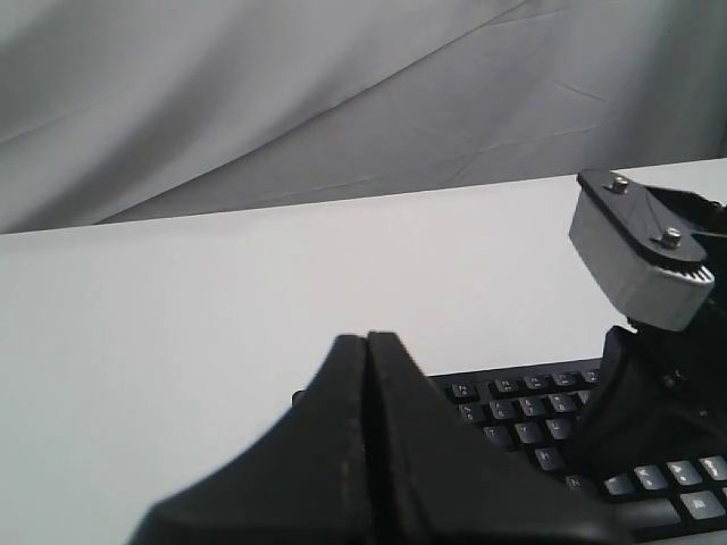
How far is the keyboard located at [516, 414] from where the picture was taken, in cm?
approximately 33.5 centimetres
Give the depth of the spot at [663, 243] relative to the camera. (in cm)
approximately 18.0 centimetres
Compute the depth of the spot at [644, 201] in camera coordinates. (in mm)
approximately 204 millimetres
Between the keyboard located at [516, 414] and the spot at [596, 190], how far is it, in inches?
approximately 6.9 inches
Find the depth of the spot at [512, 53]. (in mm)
approximately 975 millimetres
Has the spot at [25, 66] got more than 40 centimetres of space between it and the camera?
yes
